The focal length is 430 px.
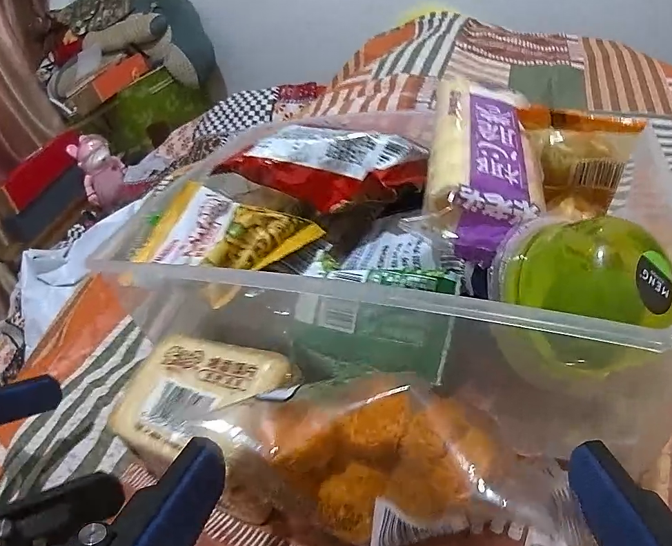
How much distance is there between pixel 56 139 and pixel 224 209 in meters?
1.10

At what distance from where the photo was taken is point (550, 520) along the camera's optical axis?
109 mm

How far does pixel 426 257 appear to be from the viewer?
0.16m

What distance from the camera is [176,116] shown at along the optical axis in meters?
1.53

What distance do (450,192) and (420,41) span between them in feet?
1.82

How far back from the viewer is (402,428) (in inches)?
3.74

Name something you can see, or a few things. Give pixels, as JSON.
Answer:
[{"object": "clear plastic bin", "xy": [646, 348]}]

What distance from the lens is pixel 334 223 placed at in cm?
20.8

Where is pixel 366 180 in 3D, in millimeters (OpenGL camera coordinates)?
(13, 41, -184)

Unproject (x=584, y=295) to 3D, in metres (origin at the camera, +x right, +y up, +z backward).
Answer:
(0.064, -0.004, -0.097)

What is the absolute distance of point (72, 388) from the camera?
0.778ft

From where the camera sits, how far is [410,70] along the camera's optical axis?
0.52 m

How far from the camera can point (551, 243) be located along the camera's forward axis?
11.2 cm

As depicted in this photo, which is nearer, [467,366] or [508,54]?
[467,366]

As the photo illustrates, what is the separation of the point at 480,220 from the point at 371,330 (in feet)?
0.17

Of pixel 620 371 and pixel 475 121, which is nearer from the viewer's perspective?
pixel 620 371

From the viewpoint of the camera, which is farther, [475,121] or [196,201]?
[196,201]

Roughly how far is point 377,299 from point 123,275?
123 millimetres
